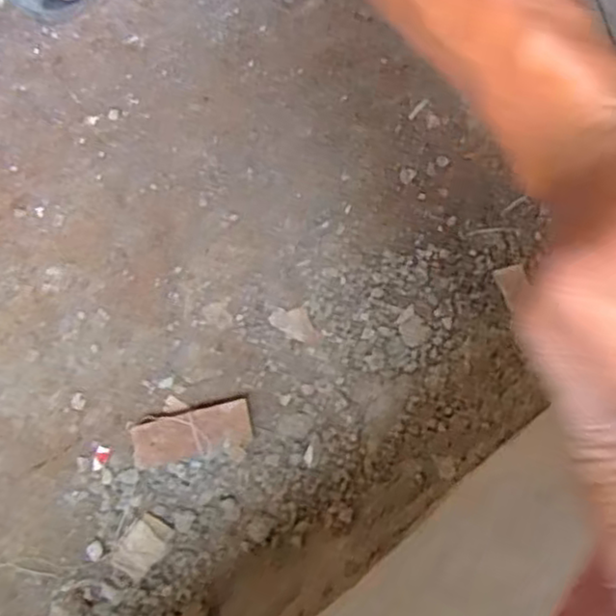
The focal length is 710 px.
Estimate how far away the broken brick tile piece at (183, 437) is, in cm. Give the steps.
Edges: (131, 445), (252, 424)
Physical size ≈ 11.8 cm
Apparent size = √((252 - 131)² + (445 - 424)²) = 123 px
Distance = focal length × physical size / apparent size = 710 × 11.8 / 123 = 68.1 cm
